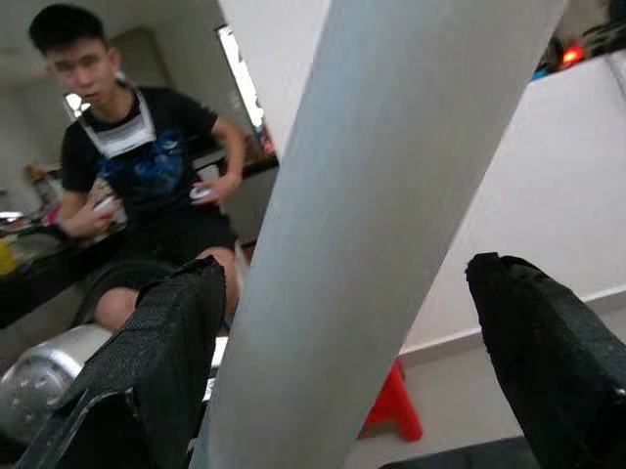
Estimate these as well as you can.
Q1. depth of pixel 582,316
Answer in cm.
A1. 7.0

Q2. In this photo, does pixel 353,354 lie less than 20 centimetres from the point the shot was taken from? Yes or no?
A2. yes

Q3. More than 200 centimetres between the camera and pixel 90,49? Yes or no?
A3. no

